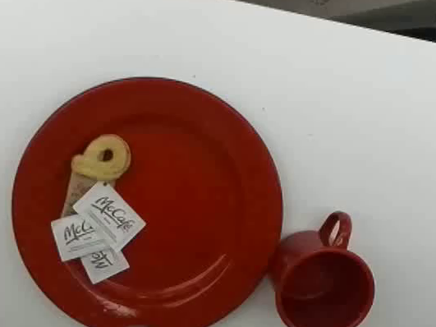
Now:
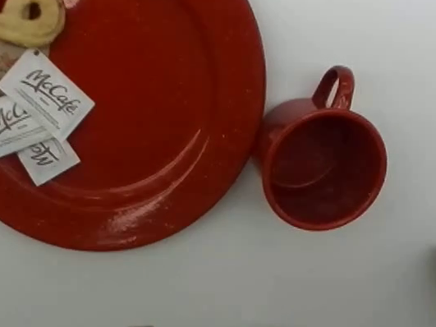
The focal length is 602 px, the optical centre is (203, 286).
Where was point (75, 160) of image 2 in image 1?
[126, 266]
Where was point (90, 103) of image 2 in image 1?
[142, 223]
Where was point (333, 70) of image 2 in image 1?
[335, 214]
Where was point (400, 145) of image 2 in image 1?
[386, 275]
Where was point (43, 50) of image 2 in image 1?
[110, 183]
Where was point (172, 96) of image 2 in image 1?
[207, 222]
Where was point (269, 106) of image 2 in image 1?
[284, 235]
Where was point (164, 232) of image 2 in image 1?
out of view
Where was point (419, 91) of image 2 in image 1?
[405, 231]
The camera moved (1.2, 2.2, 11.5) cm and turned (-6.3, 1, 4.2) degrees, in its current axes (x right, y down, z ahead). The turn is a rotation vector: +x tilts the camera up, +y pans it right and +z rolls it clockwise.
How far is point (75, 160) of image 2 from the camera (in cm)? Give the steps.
Same point in image 1: (126, 266)
Lens distortion: small
With the camera's turn undone = (126, 266) rotated by (6.3, -1, -4.2) degrees = (111, 205)
Disparity in y = 205 − 160 = 45 px
Pixels from centre = 205 − 286 = -81 px
Depth = (focal length × move down − pixels from centre × move ahead) ÷ disparity = (602 × 2.2 − (-81) × 11.5) ÷ 45 = (1324.4 − (-931.5)) ÷ 45 = 2255.9 ÷ 45 = 50.1 cm
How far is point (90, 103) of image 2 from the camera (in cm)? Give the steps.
Same point in image 1: (142, 223)
Lens distortion: small
With the camera's turn undone = (142, 223) rotated by (6.3, -1, -4.2) degrees = (123, 160)
Disparity in y = 160 − 103 = 57 px
Pixels from centre = 160 − 286 = -126 px
Depth = (focal length × move down − pixels from centre × move ahead) ÷ disparity = (602 × 2.2 − (-126) × 11.5) ÷ 57 = (1324.4 − (-1449)) ÷ 57 = 2773.4 ÷ 57 = 48.7 cm
